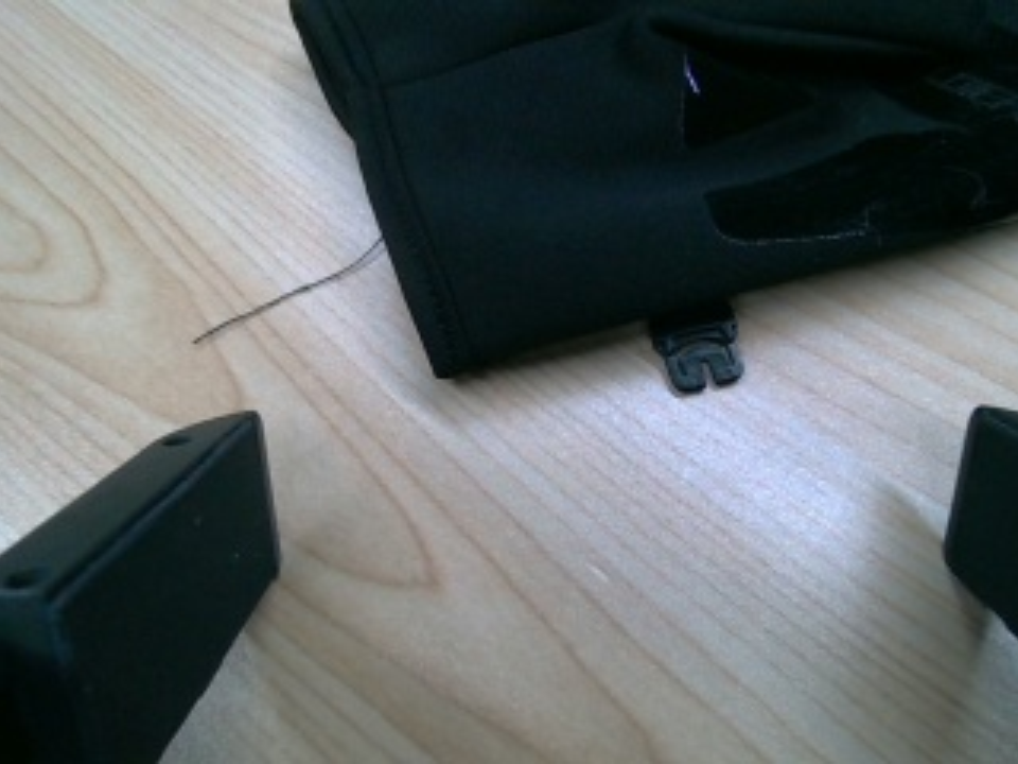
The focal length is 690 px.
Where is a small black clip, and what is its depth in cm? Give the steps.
Pixel: (695, 335)
Edges: (663, 358), (737, 339)
Apparent span = sqrt((737 - 663)^2 + (358 - 339)^2) = 76 px
Real span: about 1.2 cm
Depth = focal length * real span / apparent span = 690 * 1.2 / 76 = 10.9 cm
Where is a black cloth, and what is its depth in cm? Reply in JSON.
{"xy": [637, 157], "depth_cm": 11.4}
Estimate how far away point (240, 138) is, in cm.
13.2
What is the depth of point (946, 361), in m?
0.11
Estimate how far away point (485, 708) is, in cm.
8.8
